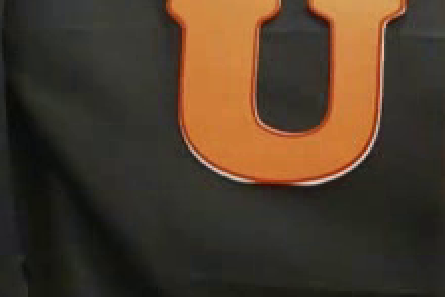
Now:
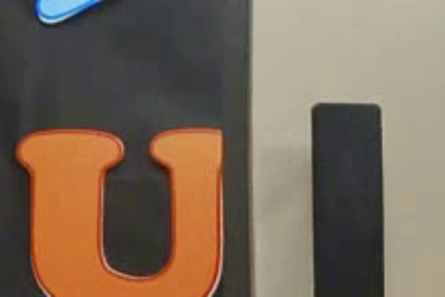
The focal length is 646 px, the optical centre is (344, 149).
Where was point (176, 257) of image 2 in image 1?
[333, 112]
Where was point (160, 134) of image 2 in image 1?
out of view
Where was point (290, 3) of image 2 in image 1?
moved
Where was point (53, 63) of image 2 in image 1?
out of view
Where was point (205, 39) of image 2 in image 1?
out of view
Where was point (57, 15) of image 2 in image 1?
out of view
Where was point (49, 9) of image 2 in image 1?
out of view
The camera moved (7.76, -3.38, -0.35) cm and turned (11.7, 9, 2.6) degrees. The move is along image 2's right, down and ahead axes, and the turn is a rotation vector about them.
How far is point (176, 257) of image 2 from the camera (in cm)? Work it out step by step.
Match in image 1: (333, 112)
Lens distortion: too large to triangulate
Depth by eye ≈ 77.5 cm
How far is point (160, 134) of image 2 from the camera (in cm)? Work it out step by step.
Match in image 1: out of view, so can't triangulate
Depth by eye ≈ 80.6 cm
